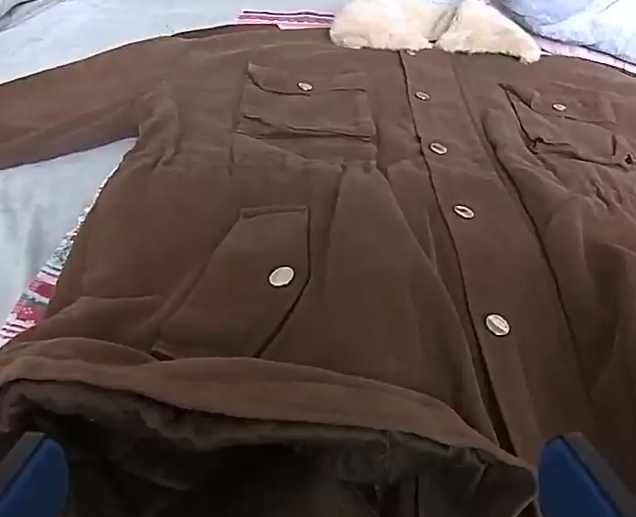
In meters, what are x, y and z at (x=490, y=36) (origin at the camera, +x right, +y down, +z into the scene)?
(0.205, -0.265, 0.609)

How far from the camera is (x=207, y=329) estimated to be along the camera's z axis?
29.0 cm

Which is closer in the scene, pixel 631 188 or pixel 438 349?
pixel 438 349

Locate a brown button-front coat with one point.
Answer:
[365,253]

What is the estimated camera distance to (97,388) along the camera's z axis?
0.173 meters

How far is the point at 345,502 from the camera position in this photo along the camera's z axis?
0.684ft

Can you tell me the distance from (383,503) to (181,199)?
0.241 meters

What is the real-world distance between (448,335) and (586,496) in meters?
0.198

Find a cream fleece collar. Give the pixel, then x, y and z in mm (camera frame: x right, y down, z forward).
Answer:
(435, 26), at (153, -301, 674)

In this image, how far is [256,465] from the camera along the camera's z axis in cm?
23.3

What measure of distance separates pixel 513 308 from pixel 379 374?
0.104 meters

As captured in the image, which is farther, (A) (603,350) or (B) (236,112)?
(B) (236,112)

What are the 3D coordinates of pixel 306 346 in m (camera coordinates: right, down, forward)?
(-0.006, 0.043, 0.272)

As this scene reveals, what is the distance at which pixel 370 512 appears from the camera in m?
0.211

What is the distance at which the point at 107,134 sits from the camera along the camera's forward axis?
47.0cm

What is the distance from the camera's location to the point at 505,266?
0.337 m

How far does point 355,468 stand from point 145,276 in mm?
180

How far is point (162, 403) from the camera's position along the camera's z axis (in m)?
0.174

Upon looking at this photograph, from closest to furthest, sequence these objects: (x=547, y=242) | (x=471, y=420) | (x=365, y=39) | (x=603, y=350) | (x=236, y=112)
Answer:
(x=471, y=420) → (x=603, y=350) → (x=547, y=242) → (x=236, y=112) → (x=365, y=39)
